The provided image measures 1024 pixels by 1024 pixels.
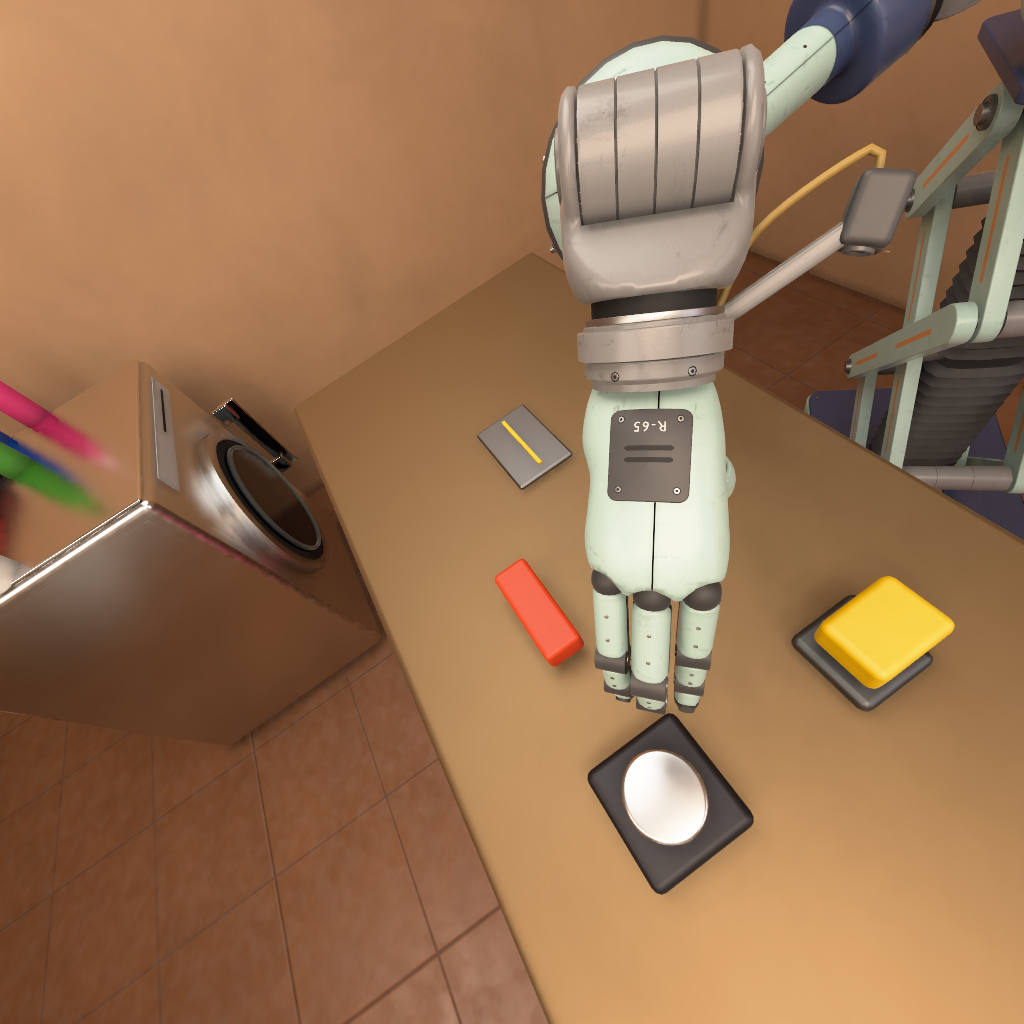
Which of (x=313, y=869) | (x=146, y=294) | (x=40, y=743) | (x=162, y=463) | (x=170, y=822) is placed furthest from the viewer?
(x=40, y=743)

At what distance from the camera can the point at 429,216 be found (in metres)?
1.58

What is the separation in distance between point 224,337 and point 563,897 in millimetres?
1730

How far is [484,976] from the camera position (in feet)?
3.35

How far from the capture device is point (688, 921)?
1.221 feet

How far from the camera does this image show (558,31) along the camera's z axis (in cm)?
143.0

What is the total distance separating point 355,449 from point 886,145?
1.78 meters

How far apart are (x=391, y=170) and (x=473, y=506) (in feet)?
4.43

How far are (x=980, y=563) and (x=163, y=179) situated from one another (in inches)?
71.04

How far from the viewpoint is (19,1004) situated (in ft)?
4.22

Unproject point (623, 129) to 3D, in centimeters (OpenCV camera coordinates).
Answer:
(3.9, -13.4, 16.3)

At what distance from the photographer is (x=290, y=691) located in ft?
4.81

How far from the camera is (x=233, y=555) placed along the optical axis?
103.8 centimetres

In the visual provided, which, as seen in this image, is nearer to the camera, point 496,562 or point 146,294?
point 496,562

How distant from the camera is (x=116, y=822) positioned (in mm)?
1490

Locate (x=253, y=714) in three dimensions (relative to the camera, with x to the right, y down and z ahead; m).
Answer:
(-0.803, 0.629, 1.449)

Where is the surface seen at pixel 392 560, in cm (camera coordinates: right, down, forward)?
(-16.8, 6.8, 65.6)

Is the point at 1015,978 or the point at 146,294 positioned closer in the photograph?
the point at 1015,978

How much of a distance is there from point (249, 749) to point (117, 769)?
540 millimetres

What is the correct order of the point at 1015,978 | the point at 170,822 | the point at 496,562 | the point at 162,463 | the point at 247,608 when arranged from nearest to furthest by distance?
the point at 1015,978, the point at 496,562, the point at 162,463, the point at 247,608, the point at 170,822

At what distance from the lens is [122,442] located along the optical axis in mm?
1000

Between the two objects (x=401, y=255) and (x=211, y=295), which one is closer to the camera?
(x=211, y=295)

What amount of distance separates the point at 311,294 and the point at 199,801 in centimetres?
165.2
